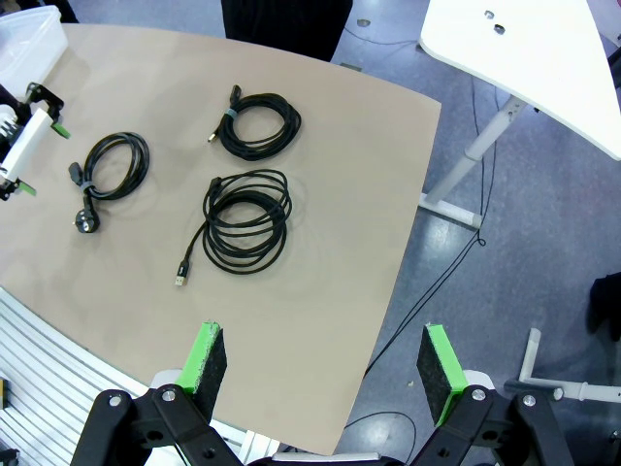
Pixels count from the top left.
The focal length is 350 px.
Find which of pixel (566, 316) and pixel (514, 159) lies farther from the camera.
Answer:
pixel (514, 159)
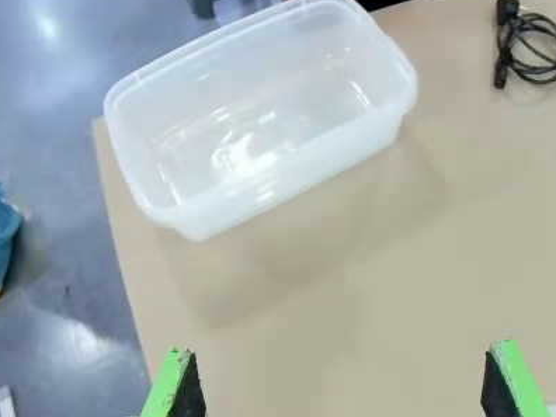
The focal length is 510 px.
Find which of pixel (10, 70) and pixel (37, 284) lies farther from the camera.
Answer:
pixel (10, 70)
